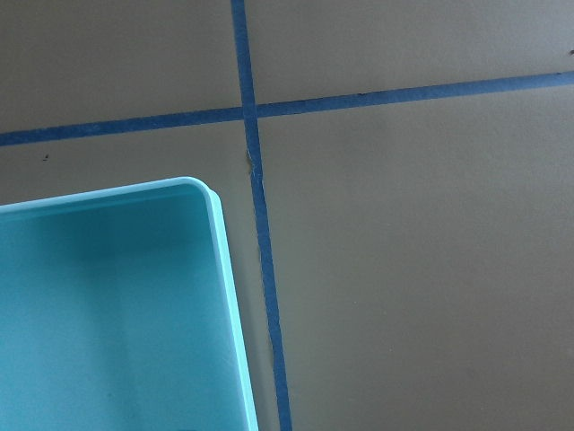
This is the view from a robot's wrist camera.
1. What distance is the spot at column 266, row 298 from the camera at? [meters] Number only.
0.342
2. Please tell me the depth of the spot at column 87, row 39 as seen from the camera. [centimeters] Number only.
31.6
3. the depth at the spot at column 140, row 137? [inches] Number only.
12.8
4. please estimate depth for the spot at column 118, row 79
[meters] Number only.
0.320
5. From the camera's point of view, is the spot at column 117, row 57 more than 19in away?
No
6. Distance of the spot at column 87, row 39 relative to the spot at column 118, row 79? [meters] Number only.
0.038
